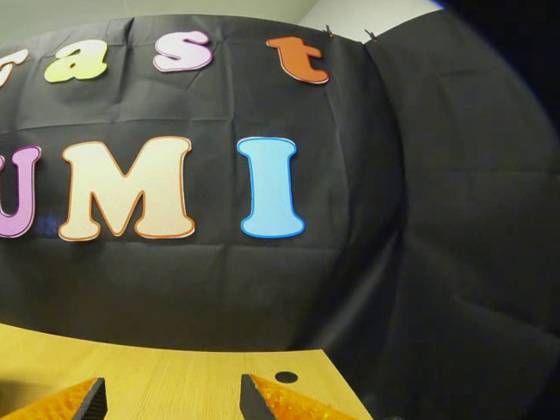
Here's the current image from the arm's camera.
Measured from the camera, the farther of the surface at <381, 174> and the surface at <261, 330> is the surface at <381, 174>.
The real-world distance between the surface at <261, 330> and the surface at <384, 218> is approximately twenty-one inches.
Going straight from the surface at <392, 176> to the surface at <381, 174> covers two inches.
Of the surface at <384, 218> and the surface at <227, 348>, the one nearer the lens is the surface at <227, 348>.
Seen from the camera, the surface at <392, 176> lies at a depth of thirty-four inches.
